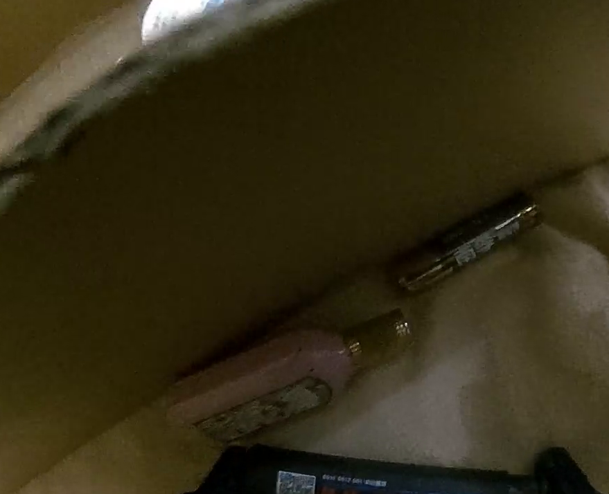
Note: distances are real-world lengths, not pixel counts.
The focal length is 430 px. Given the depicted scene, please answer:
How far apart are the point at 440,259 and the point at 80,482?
133 millimetres

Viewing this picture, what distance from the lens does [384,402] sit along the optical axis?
4.10 inches

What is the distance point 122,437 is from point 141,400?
0.056 feet

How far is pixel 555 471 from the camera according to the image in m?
0.08

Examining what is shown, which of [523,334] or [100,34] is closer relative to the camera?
[523,334]

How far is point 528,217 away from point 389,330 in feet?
0.16

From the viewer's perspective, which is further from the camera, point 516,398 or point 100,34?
point 100,34

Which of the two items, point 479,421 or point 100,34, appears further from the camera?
point 100,34

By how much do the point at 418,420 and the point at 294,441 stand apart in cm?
3.4

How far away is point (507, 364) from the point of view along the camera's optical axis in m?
0.10

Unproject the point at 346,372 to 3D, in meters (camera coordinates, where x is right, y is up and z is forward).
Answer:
(0.010, -0.031, 0.102)

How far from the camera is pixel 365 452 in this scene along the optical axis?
0.333 ft

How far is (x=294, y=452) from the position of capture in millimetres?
101

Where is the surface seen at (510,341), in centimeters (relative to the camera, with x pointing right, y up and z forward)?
(5.4, -2.4, 10.1)

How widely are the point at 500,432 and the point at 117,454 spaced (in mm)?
114

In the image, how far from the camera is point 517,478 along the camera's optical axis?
8.5cm

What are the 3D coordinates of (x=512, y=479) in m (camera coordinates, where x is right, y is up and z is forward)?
(0.050, -0.057, 0.084)

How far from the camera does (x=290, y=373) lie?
99 millimetres

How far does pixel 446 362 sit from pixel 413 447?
2.4 centimetres

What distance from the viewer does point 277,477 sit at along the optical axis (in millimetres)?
97

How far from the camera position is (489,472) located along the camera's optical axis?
88 mm
